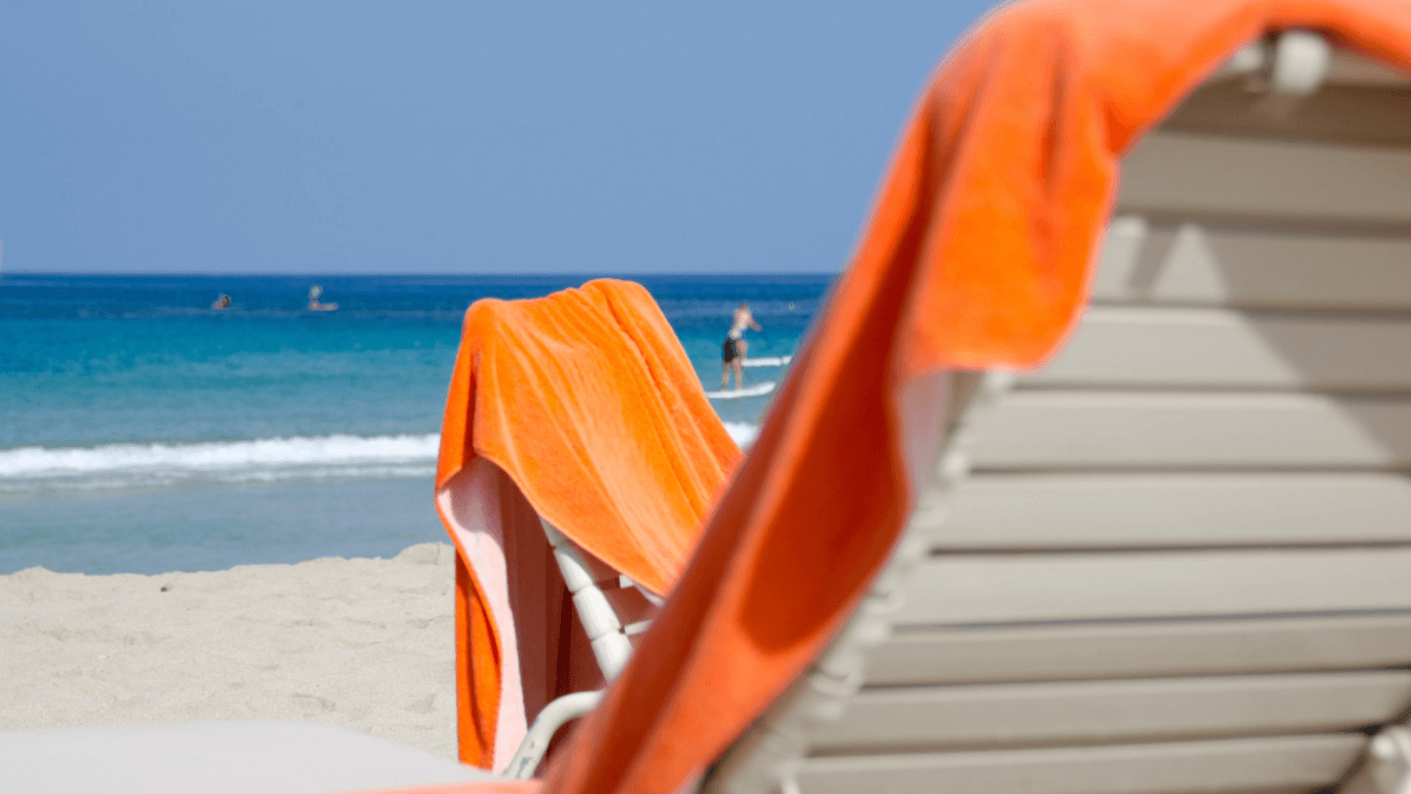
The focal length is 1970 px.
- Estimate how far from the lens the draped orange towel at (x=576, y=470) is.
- 10.9 ft
